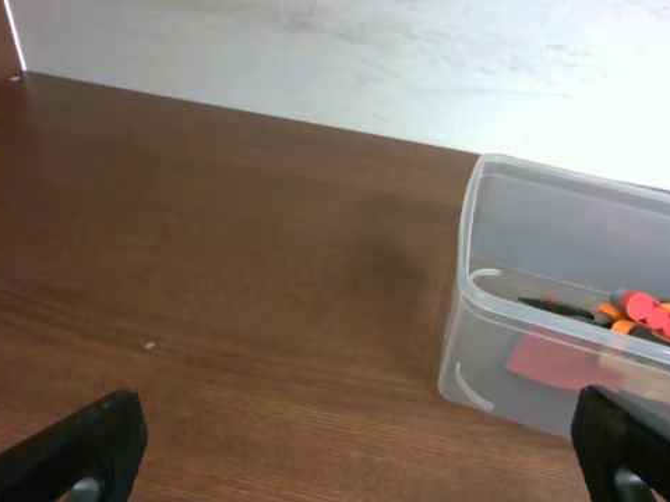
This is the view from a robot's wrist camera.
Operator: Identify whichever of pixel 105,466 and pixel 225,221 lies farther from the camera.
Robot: pixel 225,221
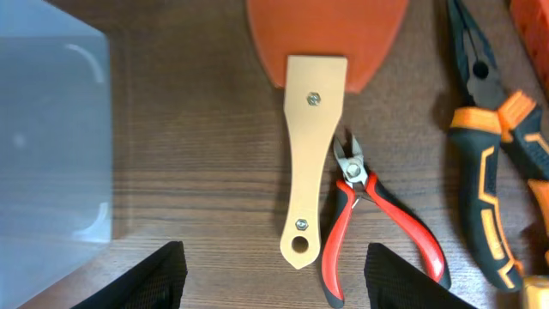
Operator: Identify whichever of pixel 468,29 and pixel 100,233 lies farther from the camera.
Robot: pixel 100,233
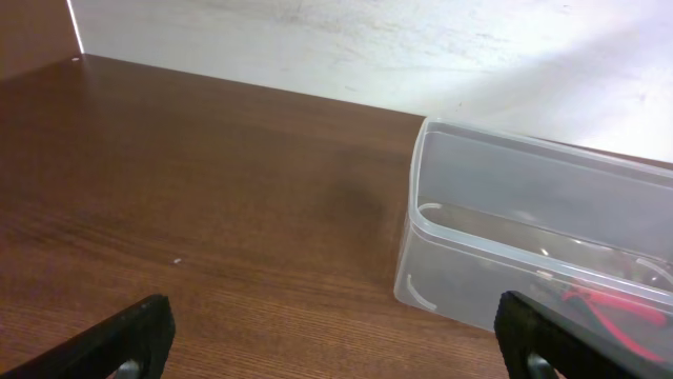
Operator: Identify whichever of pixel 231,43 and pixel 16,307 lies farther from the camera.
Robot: pixel 231,43
